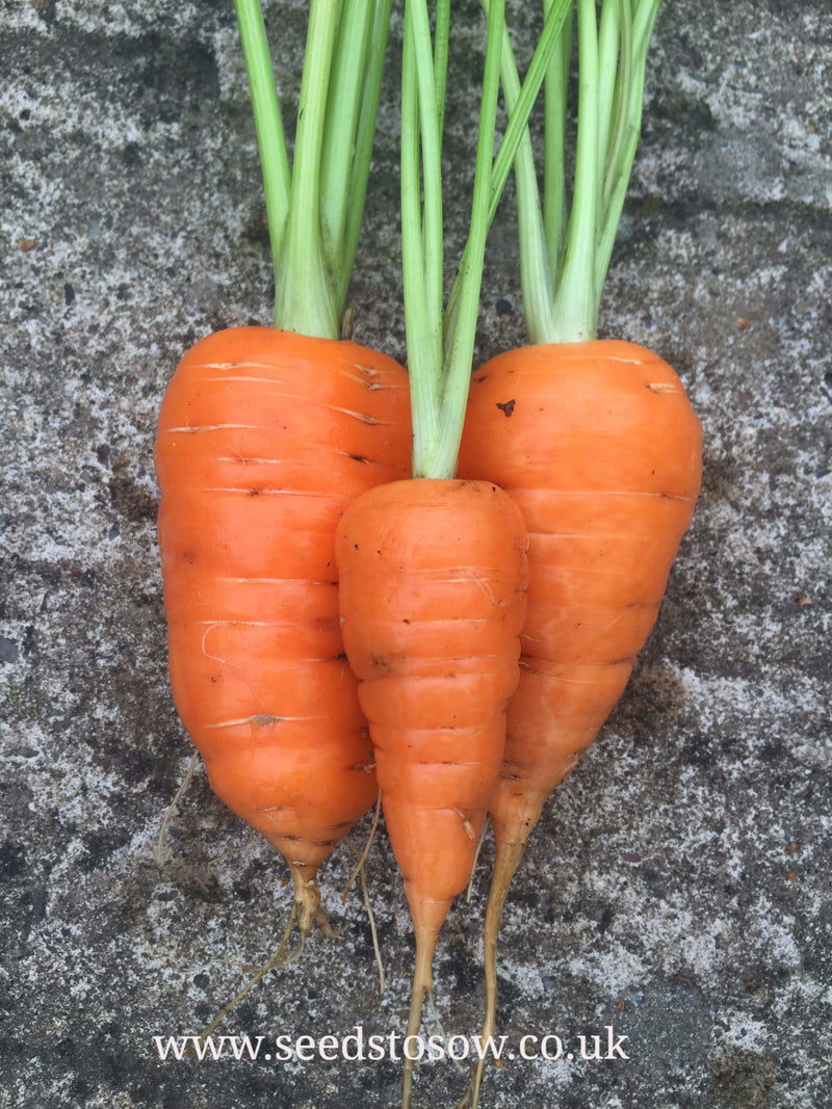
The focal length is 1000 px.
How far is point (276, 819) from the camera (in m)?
0.287
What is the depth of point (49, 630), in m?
0.331
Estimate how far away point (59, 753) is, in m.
0.331
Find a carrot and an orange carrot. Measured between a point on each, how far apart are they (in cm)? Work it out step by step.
Carrot: at (434, 675), depth ~ 26.5 cm
Orange carrot: at (270, 572), depth ~ 27.7 cm
Difference in the image plane ~ 5.2 cm
Depth difference = 27.7 - 26.5 = 1.2 cm
Distance = sqrt(difference in the image plane**2 + depth difference**2) = sqrt(5.2**2 + 1.2**2) = 5.3 cm
